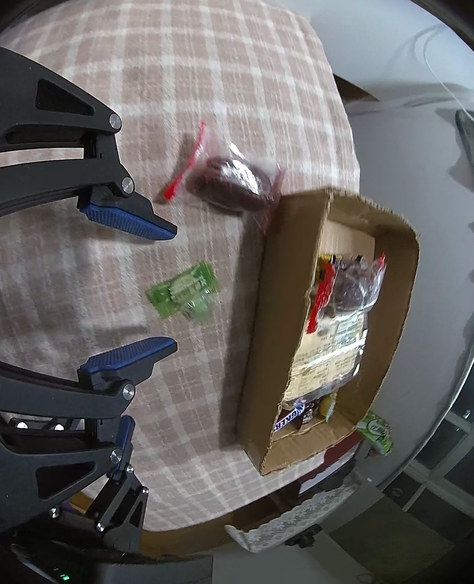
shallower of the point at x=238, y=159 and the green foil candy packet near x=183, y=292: point at x=238, y=159
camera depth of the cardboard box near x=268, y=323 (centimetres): 16
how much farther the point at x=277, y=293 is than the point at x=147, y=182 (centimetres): 3
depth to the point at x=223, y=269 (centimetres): 16
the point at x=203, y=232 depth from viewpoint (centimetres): 15
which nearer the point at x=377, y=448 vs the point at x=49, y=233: point at x=49, y=233
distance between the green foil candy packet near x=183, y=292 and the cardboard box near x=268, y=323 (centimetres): 6
